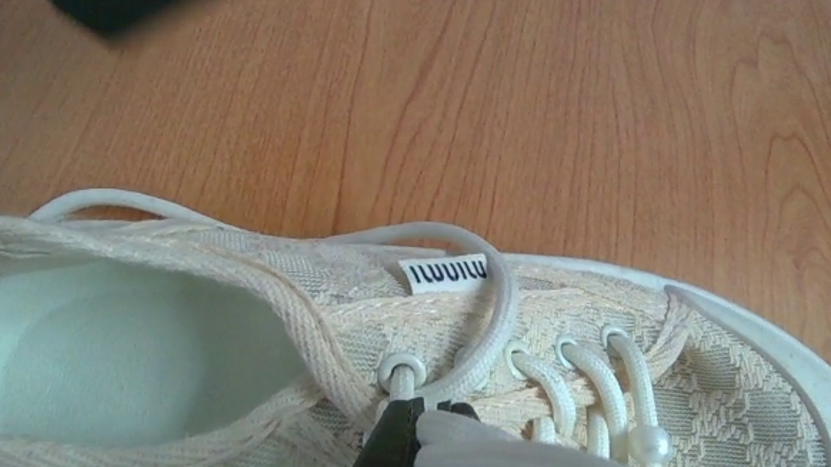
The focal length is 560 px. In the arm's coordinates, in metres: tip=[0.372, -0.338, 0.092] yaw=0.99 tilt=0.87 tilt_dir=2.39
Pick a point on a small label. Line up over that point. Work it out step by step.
Small label: at (447, 274)
Spot straight below the gripper: (431, 437)
Offset right in the image ≈ 0.008 m
Offset up in the image ≈ 0.037 m
Image right, in the arm's axes = (cos(yaw), sin(yaw)) = (cos(0.99), sin(0.99)) = (0.549, 0.836)
Image up, in the arm's axes = (-sin(yaw), cos(yaw)) = (-0.836, 0.549)
Move = offset right × image right + offset up × image up = 0.008 × (0.549, 0.836) + 0.037 × (-0.836, 0.549) = (-0.027, 0.027) m
New position = tip + move = (0.372, -0.338) + (-0.027, 0.027) = (0.345, -0.311) m
Distance to move = √((-0.027)² + 0.027²) = 0.038 m
Lined up already (within 0.02 m)? 0.038 ≥ 0.02, so no
